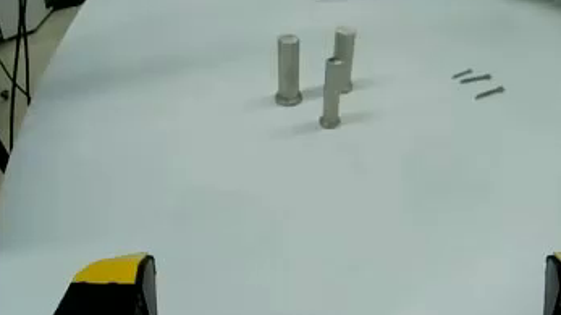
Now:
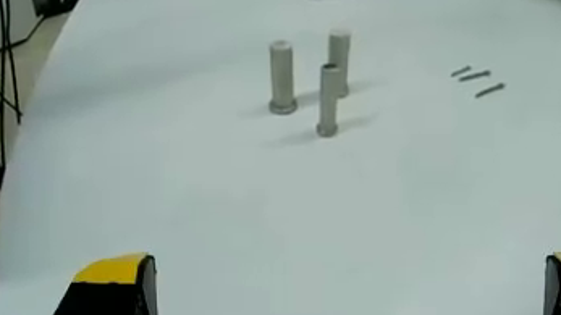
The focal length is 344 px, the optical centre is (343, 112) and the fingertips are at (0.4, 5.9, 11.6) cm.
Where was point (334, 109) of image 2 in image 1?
[337, 103]
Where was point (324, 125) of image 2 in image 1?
[327, 117]
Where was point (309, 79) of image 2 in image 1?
[314, 76]
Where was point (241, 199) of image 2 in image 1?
[244, 185]
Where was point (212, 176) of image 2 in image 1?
[216, 163]
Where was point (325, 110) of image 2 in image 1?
[329, 103]
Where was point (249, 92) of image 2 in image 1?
[255, 85]
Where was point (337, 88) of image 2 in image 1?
[341, 83]
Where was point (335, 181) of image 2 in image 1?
[336, 171]
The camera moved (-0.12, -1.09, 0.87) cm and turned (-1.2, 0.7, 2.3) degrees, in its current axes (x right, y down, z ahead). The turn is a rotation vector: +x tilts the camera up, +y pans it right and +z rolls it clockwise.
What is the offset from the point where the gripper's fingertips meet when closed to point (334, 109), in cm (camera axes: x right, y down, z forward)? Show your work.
Match in image 1: (337, 103)
Lens distortion: small
With the camera's turn undone = (337, 103) rotated by (1.2, -0.7, -2.3) degrees = (332, 96)
Disparity in y = 96 - 109 = -13 px
Pixels from centre = 96 - 112 = -16 px
Depth = (focal length · move down - pixels from centre · move ahead) / disparity = (344 · (-1.09) - (-16) · 0.87) / (-13) = (-374.96 - (-13.92)) / (-13) = -361.04 / (-13) = 27.8 cm
Right of the camera = (x - centre x) · depth / focal length = (334 - 343) · 27.8 / 344 = -0.7 cm
Down from the camera = (y - centre y) · depth / focal length = (109 - 112) · 27.8 / 344 = -0.2 cm
From the fingertips = (right, down, depth) - fingertips = (-0.7, -0.2, 27.8) - (0.4, 5.9, 11.6) = (-1.1, -6.1, 16.2) cm
Is that point where the fingertips would close? no
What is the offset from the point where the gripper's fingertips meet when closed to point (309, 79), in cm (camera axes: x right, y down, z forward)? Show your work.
Match in image 1: (314, 76)
Lens distortion: small
With the camera's turn undone = (314, 76) rotated by (1.2, -0.7, -2.3) degrees = (308, 70)
Disparity in y = 70 - 79 = -9 px, too small to triangulate
Depth by eye ≈ 35.9 cm
Right of the camera = (x - centre x) · depth / focal length = (309 - 343) · 35.9 / 344 = -3.5 cm
Down from the camera = (y - centre y) · depth / focal length = (79 - 112) · 35.9 / 344 = -3.4 cm
From the fingertips = (right, down, depth) - fingertips = (-3.5, -3.4, 35.9) - (0.4, 5.9, 11.6) = (-3.9, -9.3, 24.3) cm
Is that point where the fingertips would close? no
